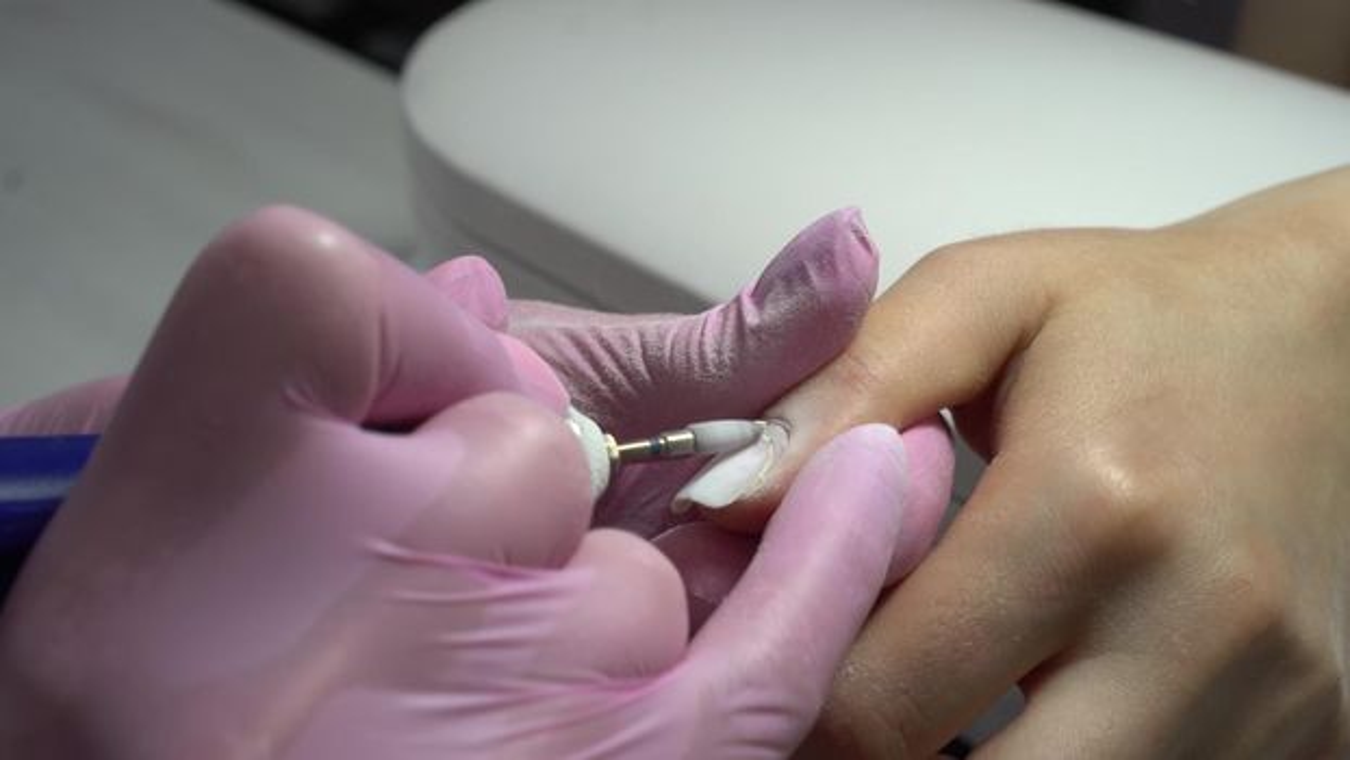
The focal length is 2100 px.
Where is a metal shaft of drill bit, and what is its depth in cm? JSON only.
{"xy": [656, 448], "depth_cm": 31.9}
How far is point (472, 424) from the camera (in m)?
0.286
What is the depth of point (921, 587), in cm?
32.7
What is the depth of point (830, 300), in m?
0.333
